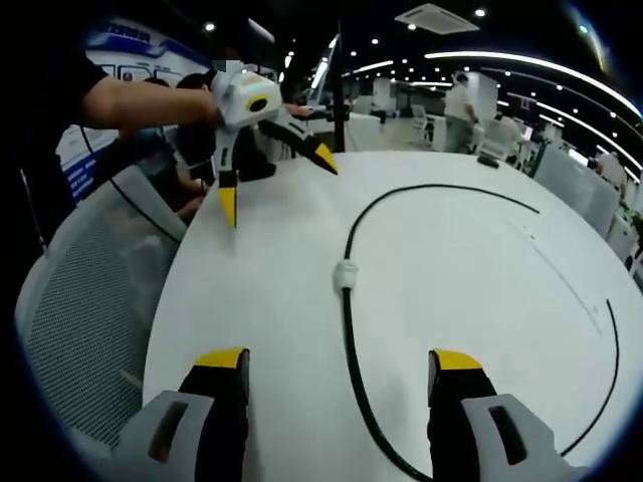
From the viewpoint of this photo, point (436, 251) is 10 inches away.
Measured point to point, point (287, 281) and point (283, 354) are 3 inches apart.
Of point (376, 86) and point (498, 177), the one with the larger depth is point (376, 86).
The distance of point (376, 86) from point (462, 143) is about 131 inches.
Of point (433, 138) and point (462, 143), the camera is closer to point (462, 143).
